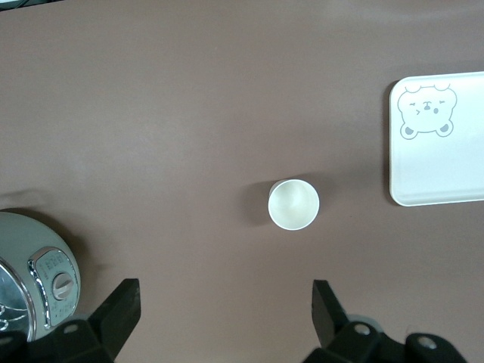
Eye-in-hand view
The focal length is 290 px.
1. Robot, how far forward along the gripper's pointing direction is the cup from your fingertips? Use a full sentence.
The approach depth from the fingertips to the cup is about 0.359 metres.
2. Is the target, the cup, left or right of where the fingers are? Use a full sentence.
To bring the tool in line with the cup, nudge it right.
